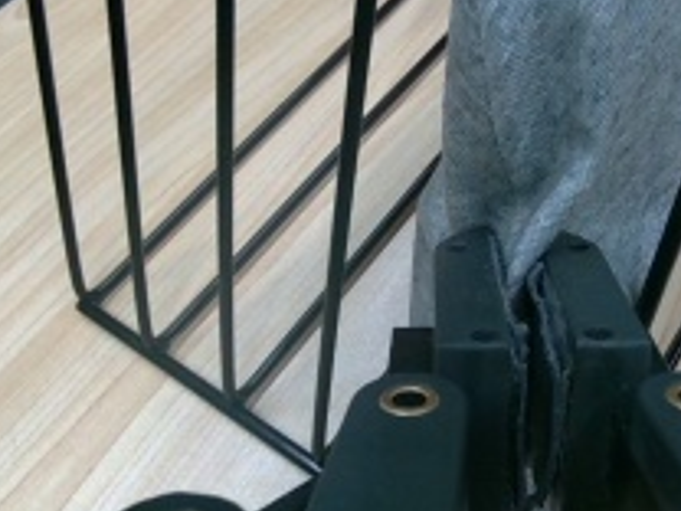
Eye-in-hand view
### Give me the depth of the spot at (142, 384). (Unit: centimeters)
roughly 21.4 cm

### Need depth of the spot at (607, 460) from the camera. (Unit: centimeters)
roughly 8.3 cm

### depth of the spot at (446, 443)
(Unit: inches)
roughly 2.7 in

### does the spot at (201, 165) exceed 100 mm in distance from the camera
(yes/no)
yes

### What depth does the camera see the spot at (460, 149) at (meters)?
roughly 0.124 m

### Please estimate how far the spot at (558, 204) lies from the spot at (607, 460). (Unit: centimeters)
roughly 5.0 cm

